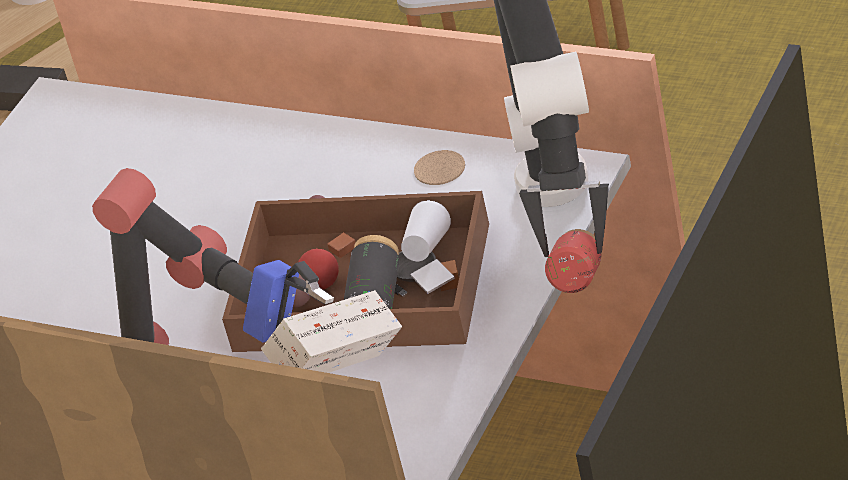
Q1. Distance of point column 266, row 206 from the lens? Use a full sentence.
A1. Point column 266, row 206 sits 4.94m from the camera.

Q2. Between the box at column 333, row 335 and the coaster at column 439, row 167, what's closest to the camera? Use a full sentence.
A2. Out of the box at column 333, row 335 and the coaster at column 439, row 167, closest to the camera is the box.

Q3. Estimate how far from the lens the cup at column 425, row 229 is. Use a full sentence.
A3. The camera is separated from the cup at column 425, row 229 by 4.79m.

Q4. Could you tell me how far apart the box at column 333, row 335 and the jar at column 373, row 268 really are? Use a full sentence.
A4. distance from the box at column 333, row 335 to the jar at column 373, row 268 is roughly 0.39m

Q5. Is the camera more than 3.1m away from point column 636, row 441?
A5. yes

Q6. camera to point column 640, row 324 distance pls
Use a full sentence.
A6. Seen from the camera, point column 640, row 324 lies at a depth of 5.45m.

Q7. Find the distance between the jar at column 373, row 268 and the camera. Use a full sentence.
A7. The distance from the camera to the jar at column 373, row 268 is 4.73m.

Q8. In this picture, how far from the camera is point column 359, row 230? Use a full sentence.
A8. The estimated depth of point column 359, row 230 from the camera is 4.95m.

